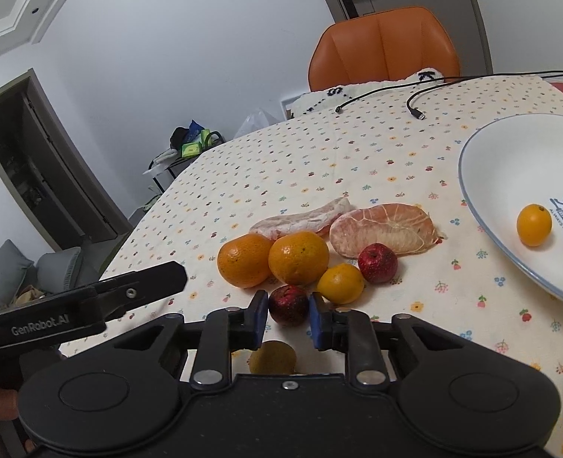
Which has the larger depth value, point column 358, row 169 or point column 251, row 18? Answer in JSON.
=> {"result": "point column 251, row 18"}
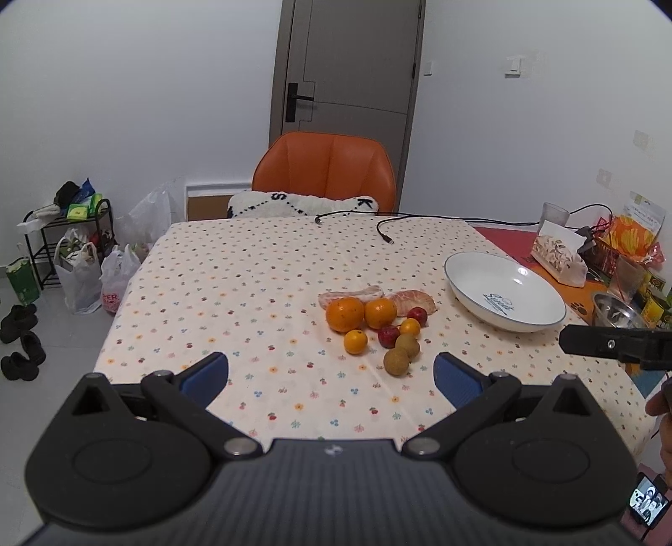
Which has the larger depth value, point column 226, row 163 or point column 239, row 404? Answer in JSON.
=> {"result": "point column 226, row 163"}
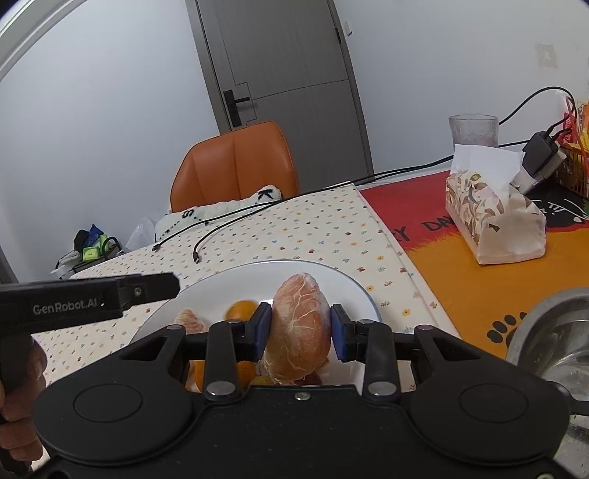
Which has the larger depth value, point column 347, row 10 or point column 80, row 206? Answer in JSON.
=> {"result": "point column 80, row 206"}
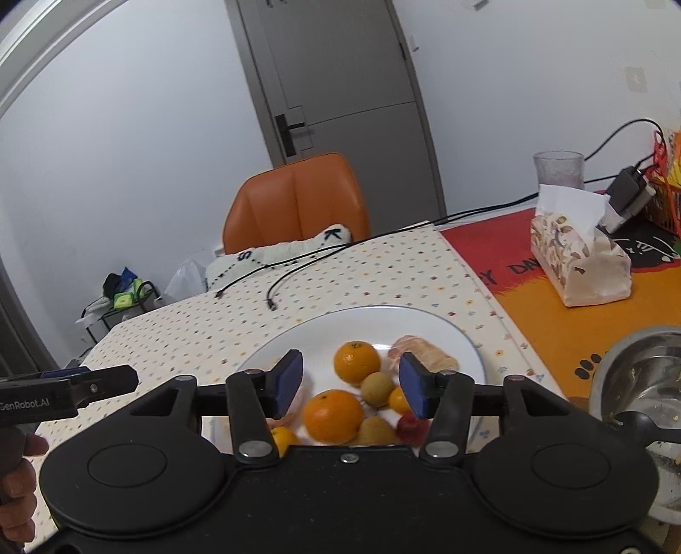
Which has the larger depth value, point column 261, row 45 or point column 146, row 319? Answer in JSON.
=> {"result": "point column 261, row 45"}
